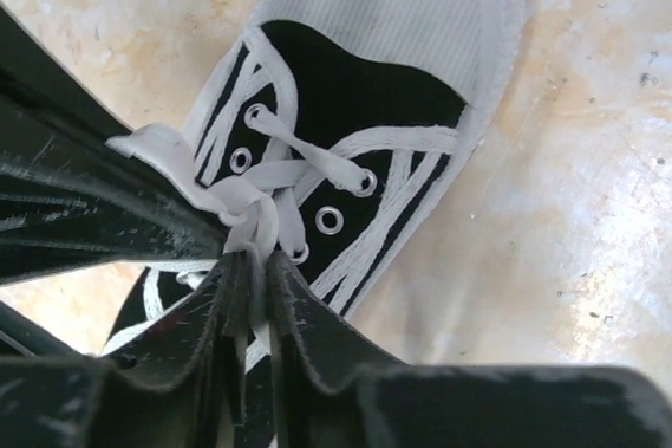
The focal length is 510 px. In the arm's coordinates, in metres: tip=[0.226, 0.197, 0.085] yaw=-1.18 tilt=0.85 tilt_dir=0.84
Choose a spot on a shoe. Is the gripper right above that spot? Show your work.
Shoe: at (350, 98)
Spot straight below the gripper: (334, 220)
Offset right in the image ~ 0.019 m
Offset up in the image ~ 0.047 m
Image right, in the arm's axes = (cos(yaw), sin(yaw)) = (cos(-1.18), sin(-1.18)) = (0.381, -0.925)
Image up, in the arm's axes = (-sin(yaw), cos(yaw)) = (0.925, 0.381)
Move = offset right * image right + offset up * image up = 0.019 * (0.381, -0.925) + 0.047 * (0.925, 0.381) = (0.051, 0.000) m
New position = tip + move = (0.226, 0.197) + (0.051, 0.000) = (0.277, 0.197) m
Distance to move = sqrt(0.051**2 + 0.000**2) = 0.051 m
Lined up (within 0.02 m)? 0.051 >= 0.02, so no
